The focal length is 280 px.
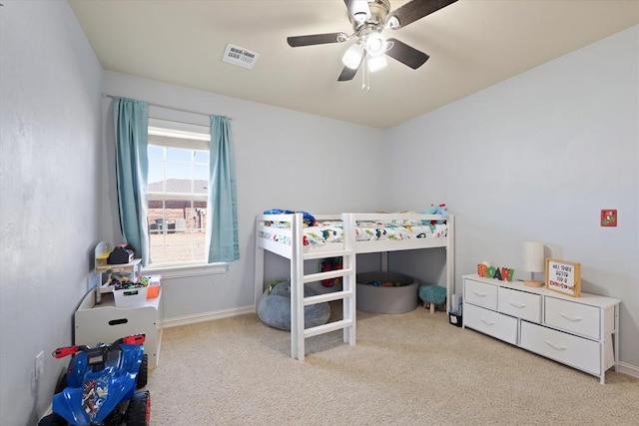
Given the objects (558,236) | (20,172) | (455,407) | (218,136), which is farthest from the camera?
(218,136)

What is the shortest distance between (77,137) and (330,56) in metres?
1.96

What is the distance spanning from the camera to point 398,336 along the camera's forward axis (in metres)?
2.56

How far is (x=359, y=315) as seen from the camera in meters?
3.12

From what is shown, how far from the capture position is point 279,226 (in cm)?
265

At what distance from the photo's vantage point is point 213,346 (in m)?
2.38

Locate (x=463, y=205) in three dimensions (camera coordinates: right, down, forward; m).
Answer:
(1.63, -0.09, 3.15)

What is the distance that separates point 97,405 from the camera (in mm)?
1282

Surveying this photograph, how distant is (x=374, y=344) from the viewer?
2406 millimetres

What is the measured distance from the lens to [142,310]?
6.41ft

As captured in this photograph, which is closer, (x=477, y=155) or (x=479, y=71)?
(x=479, y=71)

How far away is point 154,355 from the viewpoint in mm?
2006

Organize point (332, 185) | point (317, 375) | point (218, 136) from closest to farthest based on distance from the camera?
1. point (317, 375)
2. point (218, 136)
3. point (332, 185)

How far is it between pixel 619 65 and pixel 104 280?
14.4 feet

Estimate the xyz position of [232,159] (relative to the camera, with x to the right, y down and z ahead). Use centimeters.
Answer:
(-95, -59, 305)

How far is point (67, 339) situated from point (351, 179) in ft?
10.8

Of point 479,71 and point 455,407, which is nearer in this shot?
point 455,407

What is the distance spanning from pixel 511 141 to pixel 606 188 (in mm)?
840

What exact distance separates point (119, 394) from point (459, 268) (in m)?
3.18

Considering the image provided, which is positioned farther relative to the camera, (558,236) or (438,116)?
(438,116)

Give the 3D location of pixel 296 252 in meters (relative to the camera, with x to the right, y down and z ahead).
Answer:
(-0.19, 0.32, 2.23)

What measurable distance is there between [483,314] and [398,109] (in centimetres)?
244

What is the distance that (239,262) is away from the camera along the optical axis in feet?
10.4
